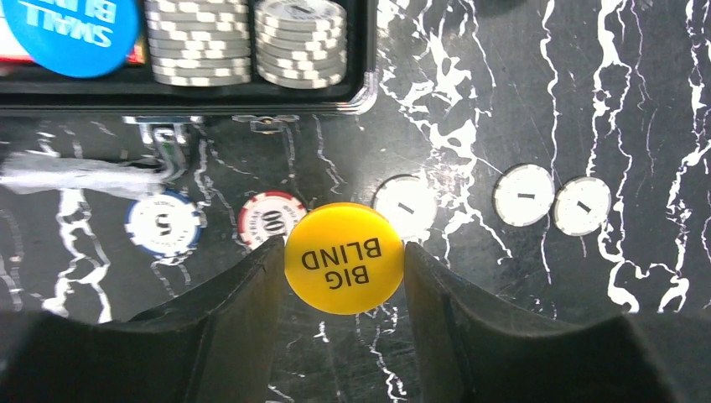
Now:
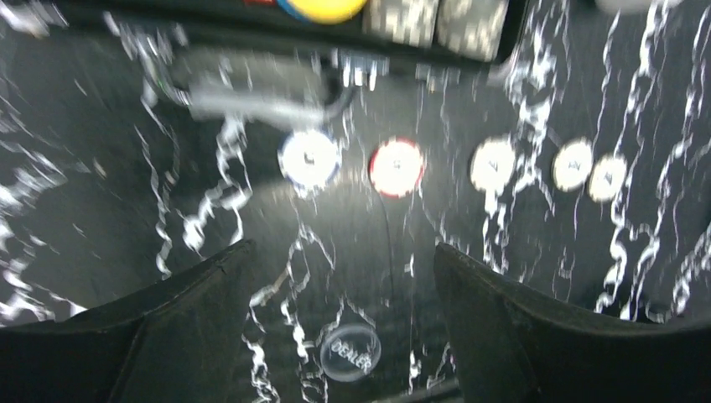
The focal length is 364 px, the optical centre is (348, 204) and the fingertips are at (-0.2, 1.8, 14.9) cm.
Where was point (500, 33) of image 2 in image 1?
[344, 52]
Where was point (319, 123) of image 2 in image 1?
[160, 186]
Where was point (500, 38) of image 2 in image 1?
[344, 58]
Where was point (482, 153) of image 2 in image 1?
[387, 193]
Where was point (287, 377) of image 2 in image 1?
out of view
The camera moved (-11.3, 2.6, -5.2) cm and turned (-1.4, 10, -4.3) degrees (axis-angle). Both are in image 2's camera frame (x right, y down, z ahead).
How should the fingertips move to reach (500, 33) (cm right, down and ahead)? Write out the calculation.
Same point in image 1: (344, 52)
Lens distortion: small
Corrected for the turn = (344, 52) rotated by (1.4, -10, 4.3) degrees = (292, 37)
Disparity in x = 292 − 500 = -208 px
Pixels from centre = 292 − 348 = -56 px
Depth = (focal length × move right − pixels from centre × move ahead) / disparity = (364 × (-11.3) − (-56) × (-5.2)) / (-208) = (-4113.2 − 291.2) / (-208) = -4404.4 / (-208) = 21.2 cm
Right of the camera ≈ 9.0 cm
Down from the camera ≈ -10.1 cm
From the fingertips = (right, down, depth) − fingertips = (9.0, -10.1, 21.2) − (-0.2, 1.8, 14.9) = (9.2, -11.9, 6.3) cm
Between the fingers? no
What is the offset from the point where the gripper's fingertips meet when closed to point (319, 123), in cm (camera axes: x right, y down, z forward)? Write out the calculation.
Same point in image 1: (160, 186)
Lens distortion: small
Corrected for the turn = (160, 186) rotated by (1.4, -10, 4.3) degrees = (73, 156)
Disparity in x = 73 − 319 = -246 px
Pixels from centre = 73 − 348 = -275 px
Depth = (focal length × move right − pixels from centre × move ahead) / disparity = (364 × (-11.3) − (-275) × (-5.2)) / (-246) = (-4113.2 − 1430) / (-246) = -5543.2 / (-246) = 22.5 cm
Right of the camera = (x − centre x) × depth / focal length = (319 − 348) × 22.5 / 364 = -1.8 cm
Down from the camera = (y − centre y) × depth / focal length = (123 − 204) × 22.5 / 364 = -5.0 cm
From the fingertips = (right, down, depth) − fingertips = (-1.8, -5.0, 22.5) − (-0.2, 1.8, 14.9) = (-1.6, -6.8, 7.6) cm
Between the fingers? no
